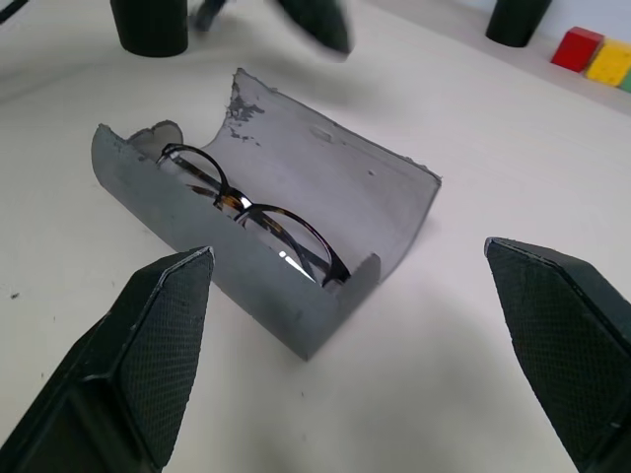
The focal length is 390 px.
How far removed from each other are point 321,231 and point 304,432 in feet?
0.353

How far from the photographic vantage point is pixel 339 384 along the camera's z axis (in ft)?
0.523

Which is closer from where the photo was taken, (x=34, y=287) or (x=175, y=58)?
(x=34, y=287)

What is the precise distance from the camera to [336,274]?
0.657 ft

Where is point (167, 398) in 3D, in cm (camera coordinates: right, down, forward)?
(-2.6, 2.9, 7.1)

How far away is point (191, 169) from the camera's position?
9.26 inches

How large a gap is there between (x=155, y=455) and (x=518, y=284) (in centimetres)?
7.9

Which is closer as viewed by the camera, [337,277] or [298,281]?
[298,281]

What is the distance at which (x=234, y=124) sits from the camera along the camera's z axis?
262 mm

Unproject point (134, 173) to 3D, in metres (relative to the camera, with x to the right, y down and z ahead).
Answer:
(-0.087, -0.030, 0.190)

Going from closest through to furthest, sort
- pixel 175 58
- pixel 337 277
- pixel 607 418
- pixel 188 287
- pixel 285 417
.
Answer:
pixel 607 418, pixel 188 287, pixel 285 417, pixel 337 277, pixel 175 58

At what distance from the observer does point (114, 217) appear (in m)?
0.209

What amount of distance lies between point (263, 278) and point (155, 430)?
94mm

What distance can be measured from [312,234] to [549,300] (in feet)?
0.497

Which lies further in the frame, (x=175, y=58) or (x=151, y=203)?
(x=175, y=58)

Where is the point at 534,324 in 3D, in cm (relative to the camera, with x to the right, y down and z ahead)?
(4.5, 1.8, 8.0)

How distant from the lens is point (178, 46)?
36.3 cm

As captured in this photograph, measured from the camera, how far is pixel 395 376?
0.162 m

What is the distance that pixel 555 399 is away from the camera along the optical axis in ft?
0.240

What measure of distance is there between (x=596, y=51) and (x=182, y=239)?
0.581 m

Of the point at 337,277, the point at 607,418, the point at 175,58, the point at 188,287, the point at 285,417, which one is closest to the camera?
the point at 607,418

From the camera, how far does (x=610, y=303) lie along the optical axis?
0.065 meters
